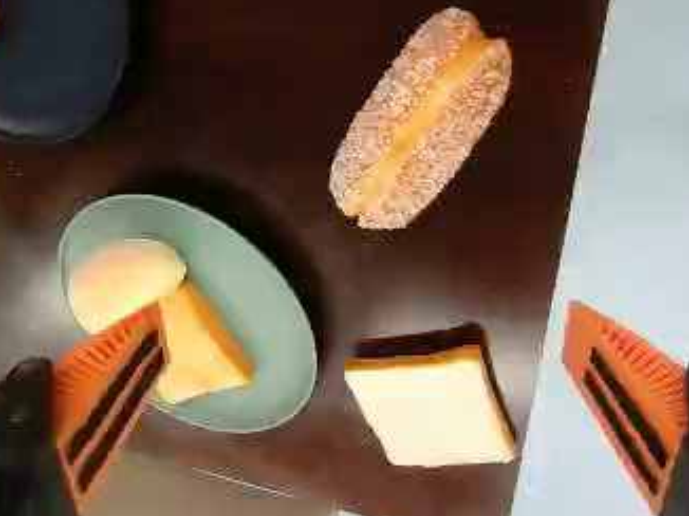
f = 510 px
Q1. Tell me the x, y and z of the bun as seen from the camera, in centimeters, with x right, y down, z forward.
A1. (3.5, -5.6, 24.7)

